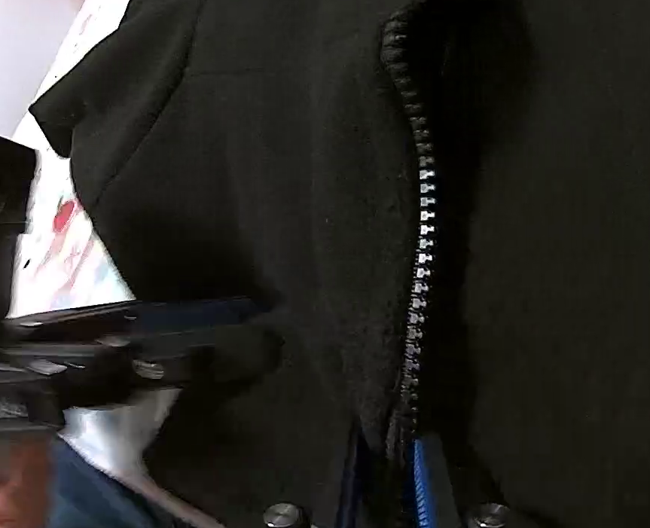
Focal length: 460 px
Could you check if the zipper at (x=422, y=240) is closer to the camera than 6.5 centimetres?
No

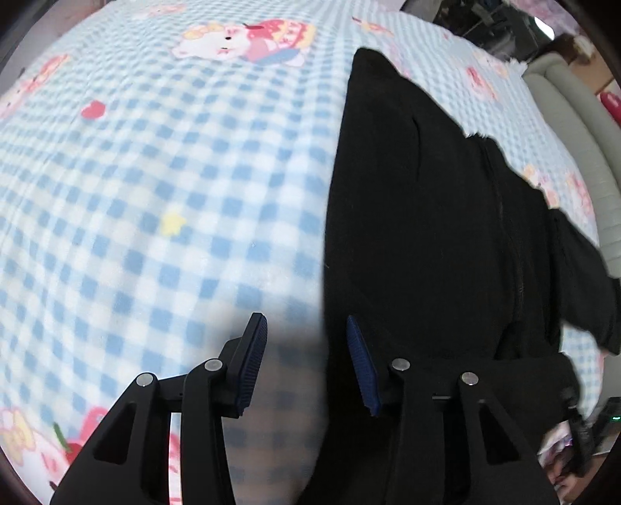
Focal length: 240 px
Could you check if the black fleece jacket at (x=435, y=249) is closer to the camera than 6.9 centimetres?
No

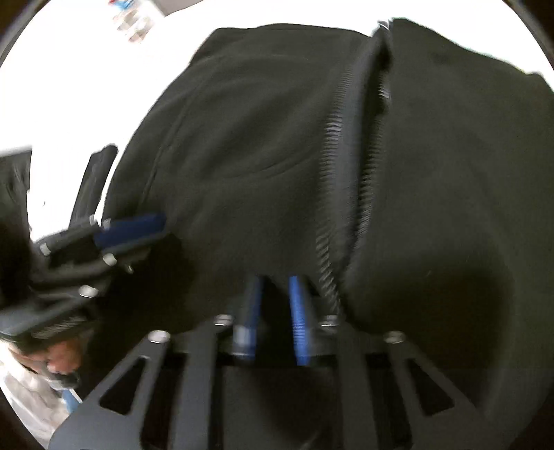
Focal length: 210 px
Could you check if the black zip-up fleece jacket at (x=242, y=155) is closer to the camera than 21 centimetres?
Yes

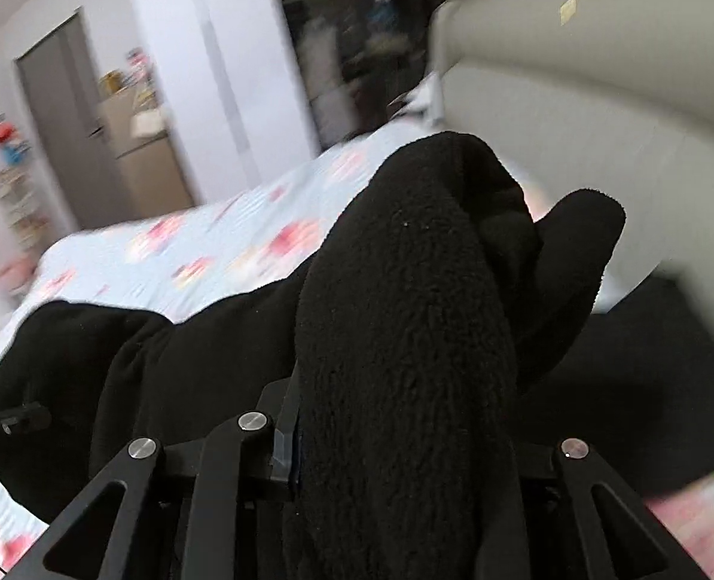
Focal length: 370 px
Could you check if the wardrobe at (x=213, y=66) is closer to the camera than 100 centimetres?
No

